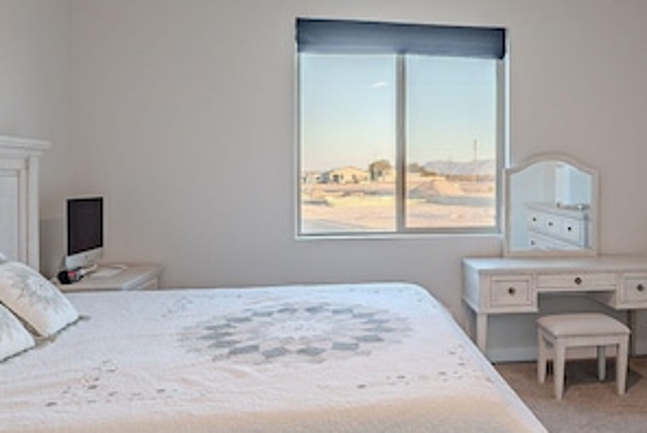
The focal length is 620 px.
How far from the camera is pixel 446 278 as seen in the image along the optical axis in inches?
169

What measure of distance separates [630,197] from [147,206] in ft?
11.0

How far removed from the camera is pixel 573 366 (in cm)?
407

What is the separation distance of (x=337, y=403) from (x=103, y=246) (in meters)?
3.01

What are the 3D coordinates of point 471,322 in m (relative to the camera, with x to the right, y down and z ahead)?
(1.05, 0.74, 4.25)

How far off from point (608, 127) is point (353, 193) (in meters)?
1.92

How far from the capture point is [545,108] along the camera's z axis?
166 inches

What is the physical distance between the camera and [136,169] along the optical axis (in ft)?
14.1

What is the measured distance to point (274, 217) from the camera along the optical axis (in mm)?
4292

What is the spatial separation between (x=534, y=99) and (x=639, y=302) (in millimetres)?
1579

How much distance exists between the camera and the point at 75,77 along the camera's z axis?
4249 millimetres

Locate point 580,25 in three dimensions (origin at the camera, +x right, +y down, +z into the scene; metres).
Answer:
(1.86, -1.39, 4.20)

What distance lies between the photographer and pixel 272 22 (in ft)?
13.8

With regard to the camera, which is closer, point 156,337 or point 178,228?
point 156,337

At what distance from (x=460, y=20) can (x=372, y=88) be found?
0.77m

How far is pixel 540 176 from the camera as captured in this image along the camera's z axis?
427cm

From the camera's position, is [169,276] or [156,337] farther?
[169,276]

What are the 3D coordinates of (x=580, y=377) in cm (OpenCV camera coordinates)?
(168, 105, 382)

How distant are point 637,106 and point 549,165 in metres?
0.80

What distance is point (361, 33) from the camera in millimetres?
4224
